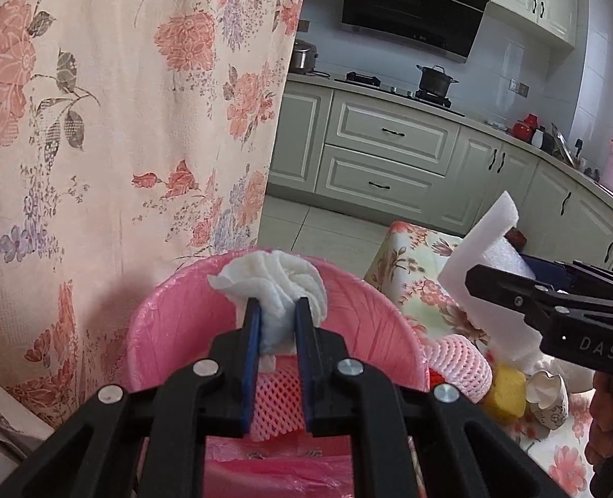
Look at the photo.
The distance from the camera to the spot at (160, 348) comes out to 9.8 in.
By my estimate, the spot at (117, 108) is 8.0 in from the camera.
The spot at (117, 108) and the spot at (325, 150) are 63.7 in apart.
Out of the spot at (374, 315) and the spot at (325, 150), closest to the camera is the spot at (374, 315).
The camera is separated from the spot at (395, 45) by 68.9 in.
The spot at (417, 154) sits 64.6 in from the camera.
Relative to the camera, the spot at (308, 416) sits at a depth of 2.7 in.
